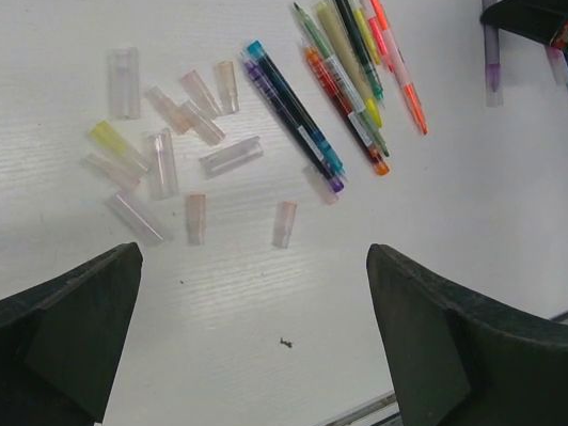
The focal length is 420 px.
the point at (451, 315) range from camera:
8.6 centimeters.
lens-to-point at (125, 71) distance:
24.8 centimeters.
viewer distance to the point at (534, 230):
43.6 centimeters.
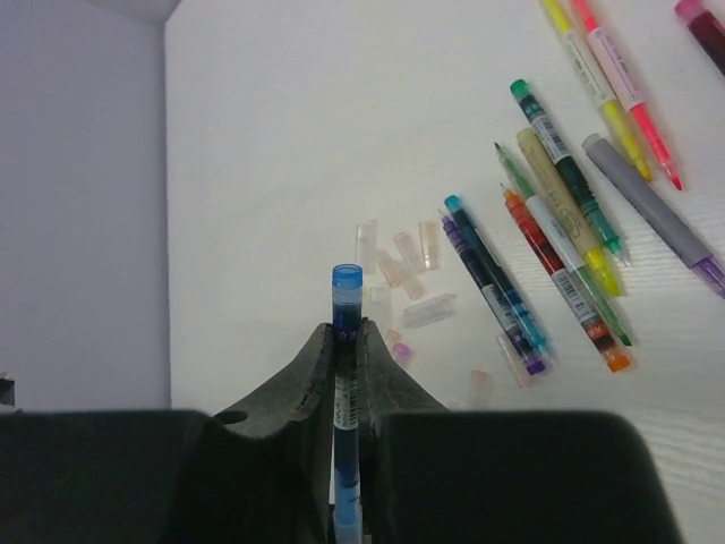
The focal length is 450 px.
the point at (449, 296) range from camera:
30.1 centimeters.
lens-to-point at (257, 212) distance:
50.4 centimeters.
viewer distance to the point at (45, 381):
62.4 centimeters.
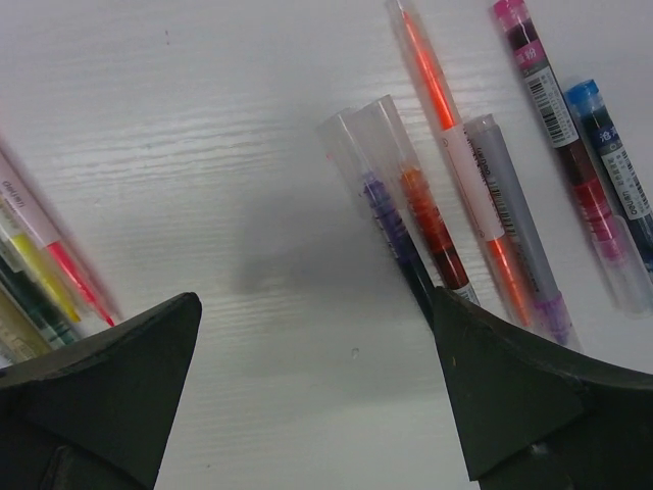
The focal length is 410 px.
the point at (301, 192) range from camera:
16.6 centimeters.
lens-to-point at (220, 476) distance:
20.5 centimeters.
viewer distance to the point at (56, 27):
15.2 centimeters.
